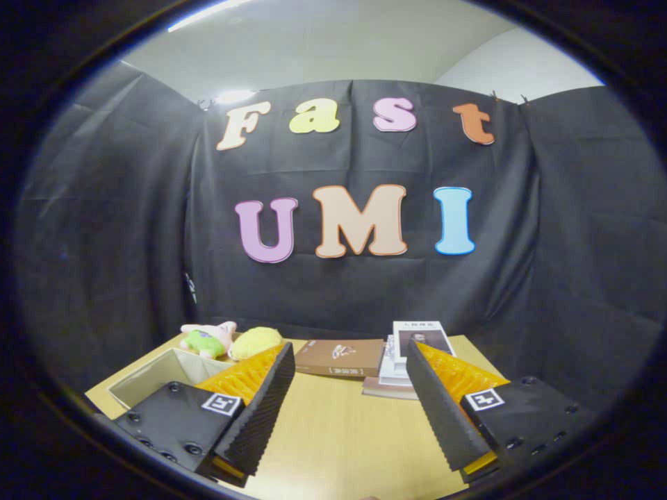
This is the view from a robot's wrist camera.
From the camera's viewpoint, is point column 322, row 307 closer in than point column 344, row 355? Answer yes or no. -> no
From the camera's viewpoint, is point column 460, row 132 closer in than point column 353, row 359? Answer yes or no. -> no
From the camera's viewpoint, is point column 530, row 317 closer in than point column 369, row 376? Answer yes or no. -> no
Please give distance of point column 344, row 355 from point column 369, row 376. Give it in cm. A rough figure will do. -> I get 12 cm.
What is the distance between the camera and point column 467, row 353 (cm)? A rough figure will do. -> 58 cm from the camera.
